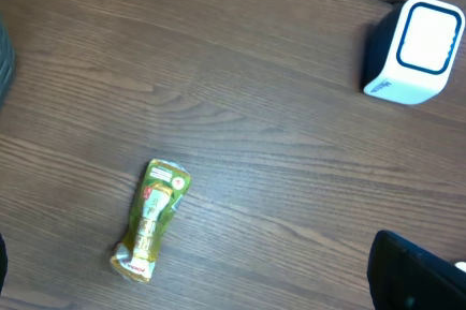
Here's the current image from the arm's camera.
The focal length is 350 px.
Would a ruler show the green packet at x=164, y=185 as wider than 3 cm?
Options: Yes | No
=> Yes
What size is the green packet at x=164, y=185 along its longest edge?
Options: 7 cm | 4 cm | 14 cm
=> 14 cm
